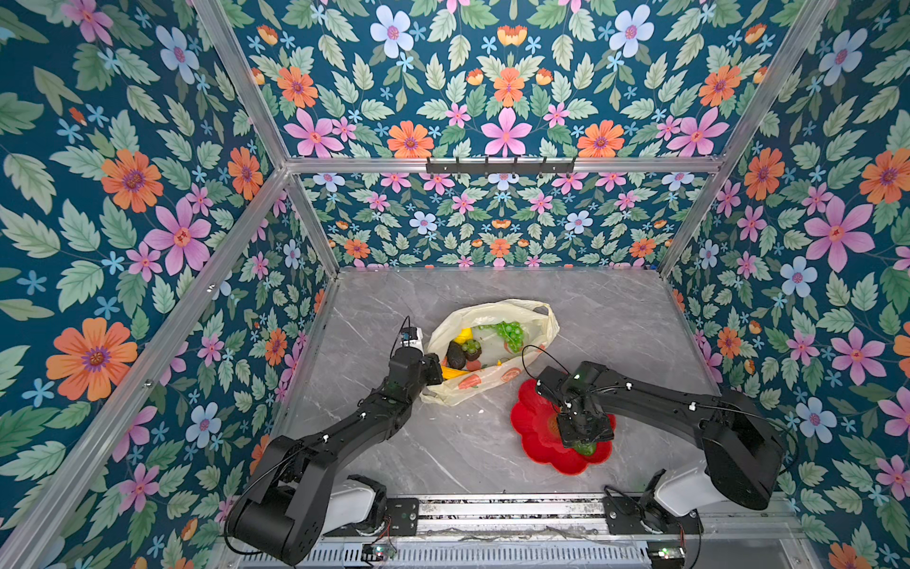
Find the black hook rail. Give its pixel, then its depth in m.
(487, 168), 0.939 m
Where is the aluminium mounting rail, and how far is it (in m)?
(443, 533), 0.737 m
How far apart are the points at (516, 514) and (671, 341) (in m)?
0.671
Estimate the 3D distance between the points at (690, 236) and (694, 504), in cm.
83.8
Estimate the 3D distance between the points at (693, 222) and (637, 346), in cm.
43.4
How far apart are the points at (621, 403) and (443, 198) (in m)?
0.765
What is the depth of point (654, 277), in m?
1.227
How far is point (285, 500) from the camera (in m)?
0.436
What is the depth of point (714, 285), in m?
1.021
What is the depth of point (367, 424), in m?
0.572
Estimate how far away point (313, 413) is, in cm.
91.6
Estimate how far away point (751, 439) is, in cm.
47.2
